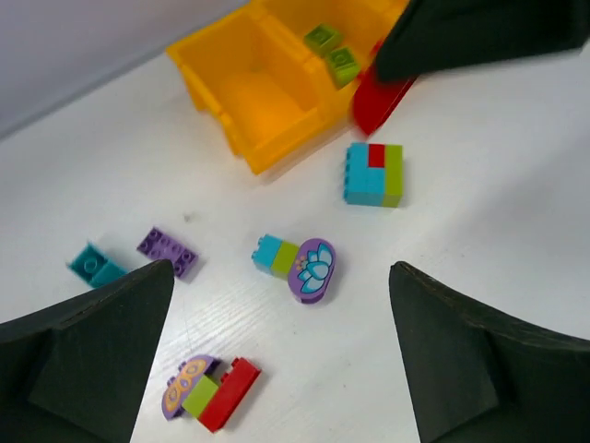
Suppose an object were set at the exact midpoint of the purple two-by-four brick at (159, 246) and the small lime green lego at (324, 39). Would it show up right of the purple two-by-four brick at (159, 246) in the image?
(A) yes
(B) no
(A)
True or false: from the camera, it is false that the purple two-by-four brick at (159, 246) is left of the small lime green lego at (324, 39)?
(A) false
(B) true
(A)
